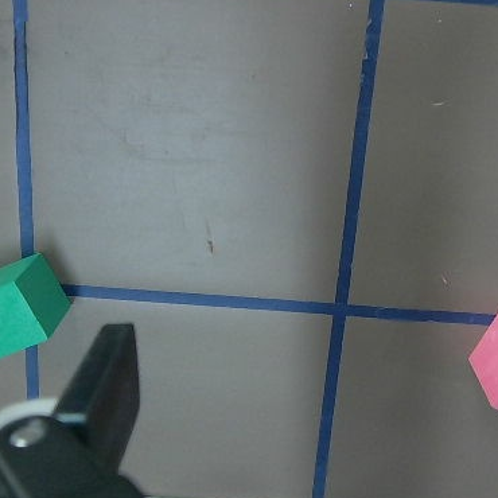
The lateral and vertical move bringing the gripper in line with the pink cube at pixel (491, 358) is 14 centimetres to the right and 15 centimetres down.
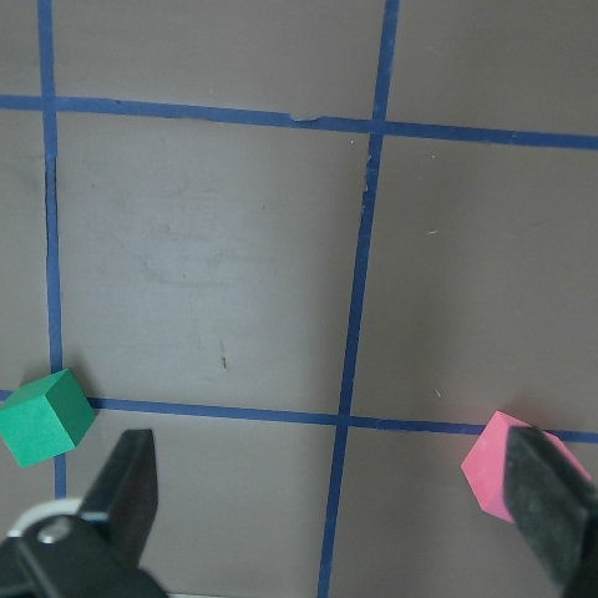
The lateral and vertical move bringing the gripper in line with the pink cube at pixel (484, 464) is 14 centimetres to the right and 15 centimetres down.
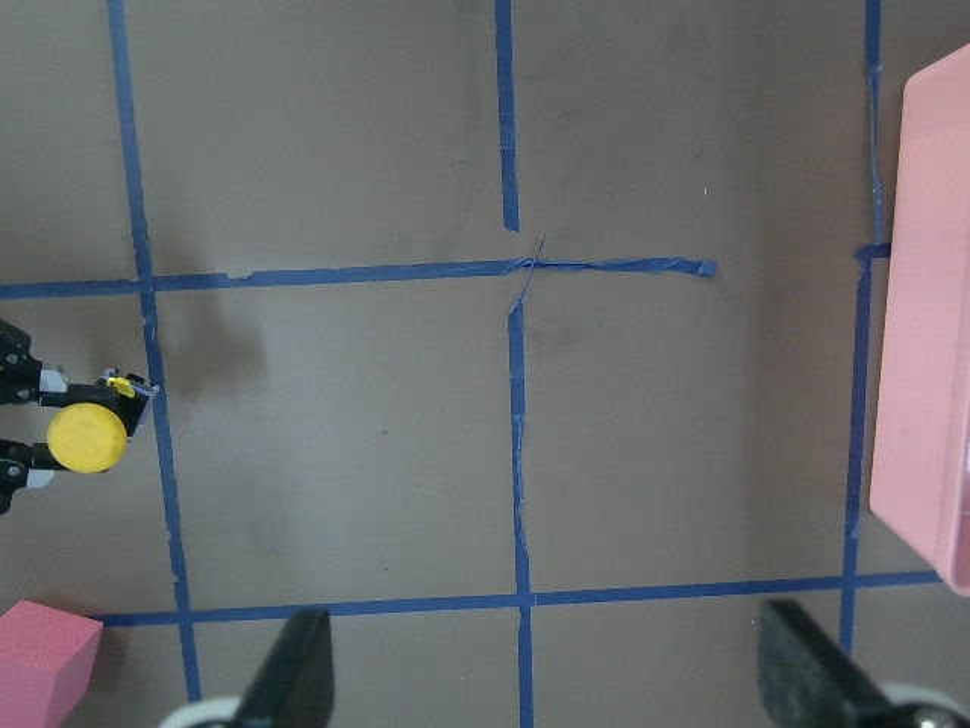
The lateral and vertical move bringing the gripper in line with the pink cube at pixel (49, 645) is 31 centimetres to the left and 16 centimetres down.
